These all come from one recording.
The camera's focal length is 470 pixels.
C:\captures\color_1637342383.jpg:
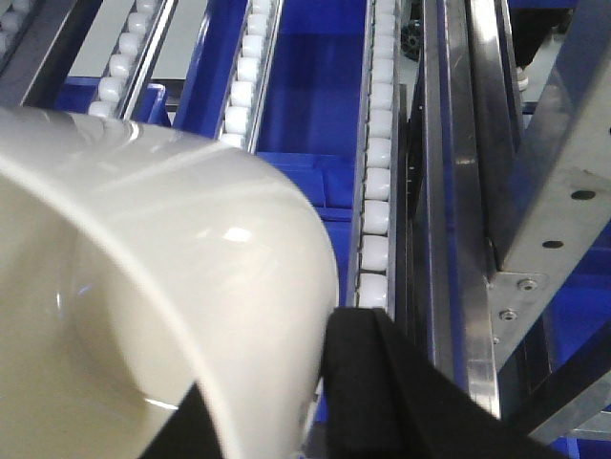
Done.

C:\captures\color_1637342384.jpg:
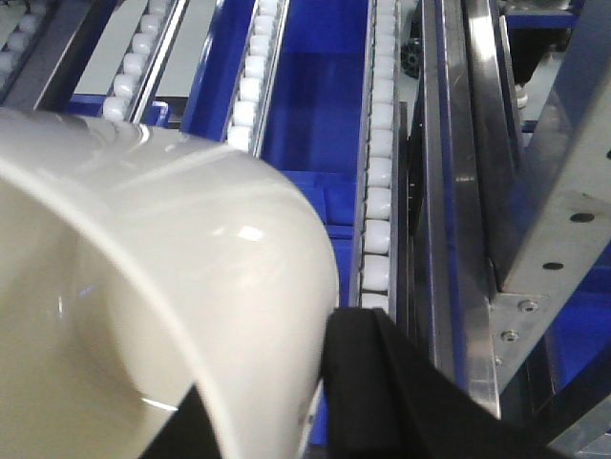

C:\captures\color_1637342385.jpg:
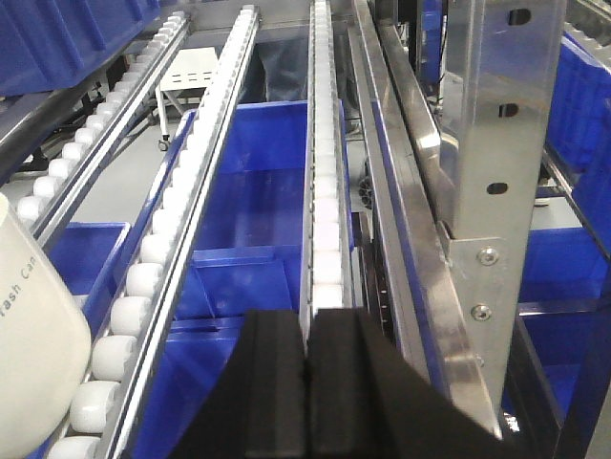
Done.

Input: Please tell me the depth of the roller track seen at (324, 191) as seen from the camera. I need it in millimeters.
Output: 420
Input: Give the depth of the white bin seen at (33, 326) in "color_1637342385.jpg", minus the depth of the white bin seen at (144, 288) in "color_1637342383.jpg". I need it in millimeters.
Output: 196
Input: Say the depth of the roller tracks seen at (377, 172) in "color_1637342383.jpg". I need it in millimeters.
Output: 422
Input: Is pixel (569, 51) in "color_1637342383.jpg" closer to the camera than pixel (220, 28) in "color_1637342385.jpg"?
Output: Yes.
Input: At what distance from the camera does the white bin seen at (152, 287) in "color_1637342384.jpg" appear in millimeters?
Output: 67
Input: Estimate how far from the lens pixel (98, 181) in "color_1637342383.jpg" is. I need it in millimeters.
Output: 73
